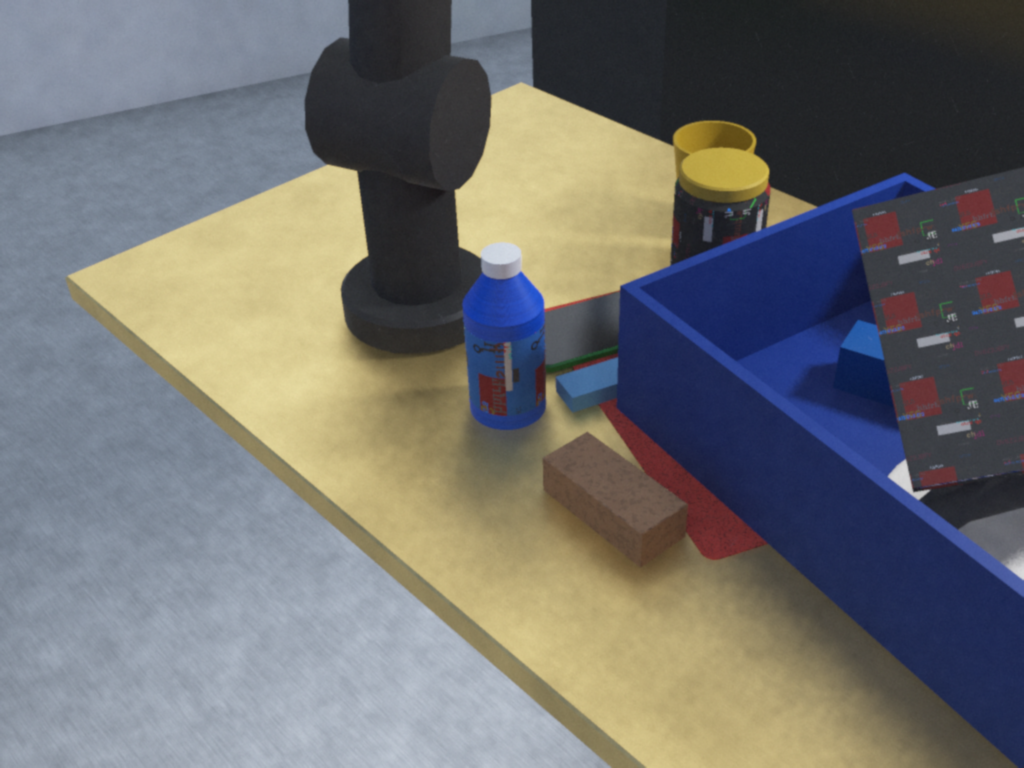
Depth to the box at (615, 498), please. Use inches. Approx. 32.3 inches.
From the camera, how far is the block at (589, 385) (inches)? Approx. 37.3 inches.
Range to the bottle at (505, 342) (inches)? Approx. 34.6 inches.
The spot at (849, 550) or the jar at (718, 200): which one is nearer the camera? The spot at (849, 550).
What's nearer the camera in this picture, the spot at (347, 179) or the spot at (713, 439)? The spot at (713, 439).
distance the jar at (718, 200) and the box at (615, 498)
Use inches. Approx. 12.5 inches.
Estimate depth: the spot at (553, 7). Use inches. Approx. 118.3 inches.
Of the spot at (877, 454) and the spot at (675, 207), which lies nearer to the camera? The spot at (877, 454).
